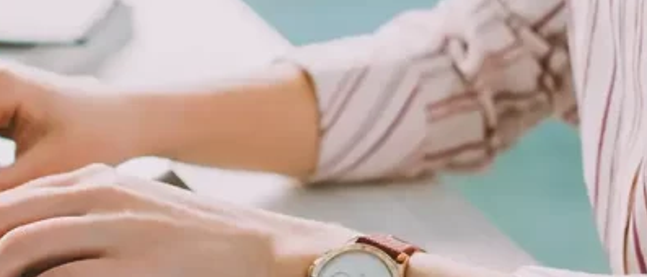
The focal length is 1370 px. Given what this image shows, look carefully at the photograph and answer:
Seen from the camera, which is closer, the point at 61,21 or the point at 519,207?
the point at 61,21

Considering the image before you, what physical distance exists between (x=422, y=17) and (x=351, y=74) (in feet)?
0.34

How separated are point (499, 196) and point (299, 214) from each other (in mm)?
1645

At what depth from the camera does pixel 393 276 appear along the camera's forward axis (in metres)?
0.63

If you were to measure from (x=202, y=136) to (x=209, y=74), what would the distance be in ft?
0.50

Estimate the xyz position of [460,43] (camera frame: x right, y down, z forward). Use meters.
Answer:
(0.10, -0.07, 0.99)

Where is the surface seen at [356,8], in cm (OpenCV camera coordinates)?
(7, -27, 286)

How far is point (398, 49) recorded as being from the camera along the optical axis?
3.24 feet

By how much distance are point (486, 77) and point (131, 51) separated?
11.2 inches

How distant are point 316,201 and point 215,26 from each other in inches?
12.0

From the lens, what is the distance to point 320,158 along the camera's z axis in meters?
0.90

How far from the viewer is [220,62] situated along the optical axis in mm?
1060

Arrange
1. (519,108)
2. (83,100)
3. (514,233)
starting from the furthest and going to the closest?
(514,233), (519,108), (83,100)

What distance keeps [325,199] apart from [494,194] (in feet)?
5.31

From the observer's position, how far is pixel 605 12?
857mm

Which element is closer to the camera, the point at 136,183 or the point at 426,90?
the point at 136,183

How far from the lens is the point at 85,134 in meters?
0.82

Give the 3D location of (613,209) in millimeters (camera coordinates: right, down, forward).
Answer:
(172, 42, 830)

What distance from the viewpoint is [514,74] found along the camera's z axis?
3.23 feet

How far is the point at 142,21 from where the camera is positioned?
1131mm

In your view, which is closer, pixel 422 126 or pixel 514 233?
pixel 422 126

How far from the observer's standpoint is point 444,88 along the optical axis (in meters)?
0.98

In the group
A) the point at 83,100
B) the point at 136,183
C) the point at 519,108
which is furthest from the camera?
the point at 519,108
